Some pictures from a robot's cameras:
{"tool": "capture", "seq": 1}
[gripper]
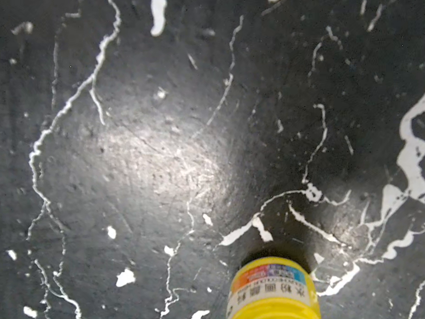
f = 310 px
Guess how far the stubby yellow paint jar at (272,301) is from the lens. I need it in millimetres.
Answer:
89 millimeters
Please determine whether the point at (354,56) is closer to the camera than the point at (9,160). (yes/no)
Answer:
yes
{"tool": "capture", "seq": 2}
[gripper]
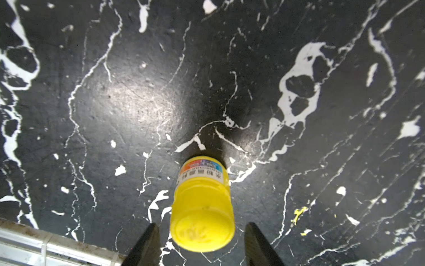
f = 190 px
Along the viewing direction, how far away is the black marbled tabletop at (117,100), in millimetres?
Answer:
106 millimeters
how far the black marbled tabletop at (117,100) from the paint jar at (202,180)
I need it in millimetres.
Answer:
65 millimeters
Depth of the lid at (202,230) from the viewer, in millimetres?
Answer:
92 millimeters
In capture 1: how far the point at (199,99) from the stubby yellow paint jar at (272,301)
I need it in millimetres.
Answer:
61 millimeters
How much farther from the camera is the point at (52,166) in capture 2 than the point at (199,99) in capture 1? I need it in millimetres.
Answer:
26 millimeters
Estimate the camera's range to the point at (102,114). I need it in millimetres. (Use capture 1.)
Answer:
109 millimeters
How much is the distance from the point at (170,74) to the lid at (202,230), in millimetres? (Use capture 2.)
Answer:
76 millimeters
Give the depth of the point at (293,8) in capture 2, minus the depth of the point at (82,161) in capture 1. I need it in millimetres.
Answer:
-27 millimeters
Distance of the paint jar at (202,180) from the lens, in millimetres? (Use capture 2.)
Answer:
102 millimeters
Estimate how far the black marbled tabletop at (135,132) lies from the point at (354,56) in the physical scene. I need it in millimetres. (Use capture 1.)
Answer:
71 millimeters
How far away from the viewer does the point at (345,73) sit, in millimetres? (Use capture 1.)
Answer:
88 millimeters
